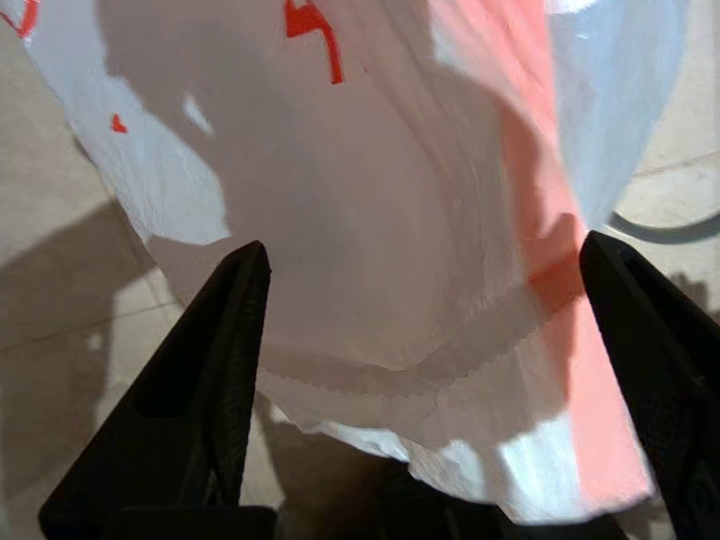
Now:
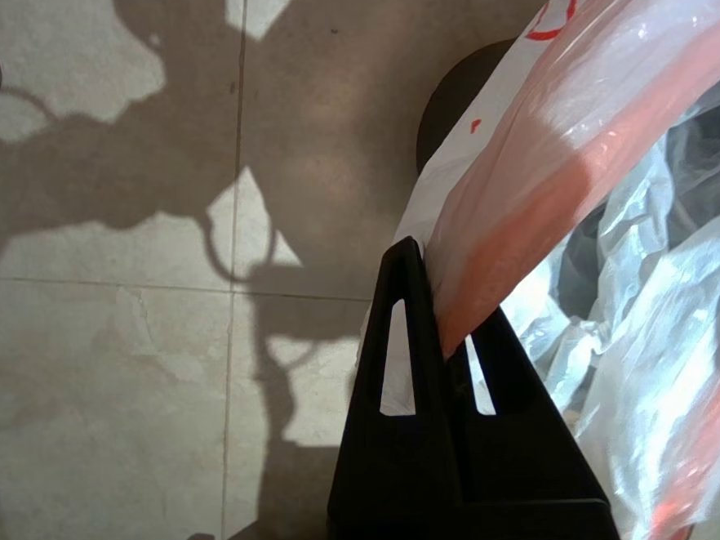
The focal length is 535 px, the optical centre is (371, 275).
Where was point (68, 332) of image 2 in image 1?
[46, 386]
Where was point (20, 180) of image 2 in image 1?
out of view
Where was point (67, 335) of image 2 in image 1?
[46, 388]
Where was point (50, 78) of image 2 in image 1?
out of view
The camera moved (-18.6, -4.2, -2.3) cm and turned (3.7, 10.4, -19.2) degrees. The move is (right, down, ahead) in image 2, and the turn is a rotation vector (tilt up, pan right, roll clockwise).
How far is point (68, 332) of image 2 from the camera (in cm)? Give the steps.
Same point in image 1: (46, 386)
Lens distortion: small
With the camera's turn undone = (46, 386) rotated by (-3.7, -10.4, 19.2) degrees = (-137, 291)
Disparity in x = -137 - 68 = -205 px
Pixels from centre = -137 - 371 = -508 px
Depth = (focal length * move right - pixels from centre * move ahead) / disparity = (535 * (-18.6) - (-508) * (-2.3)) / (-205) = (-9951 - 1168.4) / (-205) = -11119.4 / (-205) = 54.2 cm
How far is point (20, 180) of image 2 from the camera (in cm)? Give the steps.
Same point in image 1: out of view, so can't triangulate
Depth: about 48.2 cm
